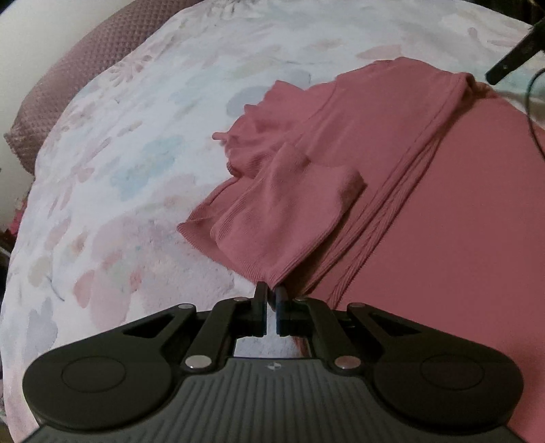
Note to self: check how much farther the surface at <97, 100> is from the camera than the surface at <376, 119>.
The surface at <97, 100> is 0.825 m farther back.

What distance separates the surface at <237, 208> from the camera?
The depth is 0.207 m.

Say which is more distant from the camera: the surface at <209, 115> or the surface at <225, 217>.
The farther one is the surface at <209, 115>.

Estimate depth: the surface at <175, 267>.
That's 0.227 m.

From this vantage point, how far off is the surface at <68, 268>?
About 0.326 m.

